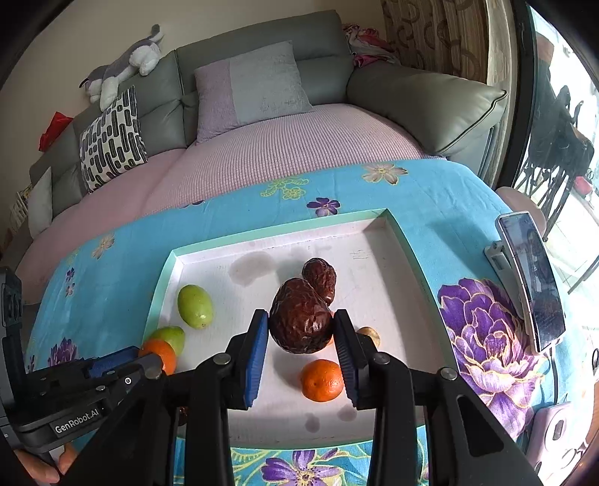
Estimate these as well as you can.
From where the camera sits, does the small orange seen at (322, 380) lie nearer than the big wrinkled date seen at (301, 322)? no
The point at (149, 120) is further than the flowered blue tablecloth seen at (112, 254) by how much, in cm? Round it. 37cm
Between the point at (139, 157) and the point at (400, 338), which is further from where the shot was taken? the point at (139, 157)
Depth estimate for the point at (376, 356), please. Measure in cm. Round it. 8cm
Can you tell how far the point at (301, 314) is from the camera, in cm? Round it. 11cm
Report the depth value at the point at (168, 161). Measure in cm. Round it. 74cm
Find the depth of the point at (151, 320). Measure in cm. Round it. 22cm
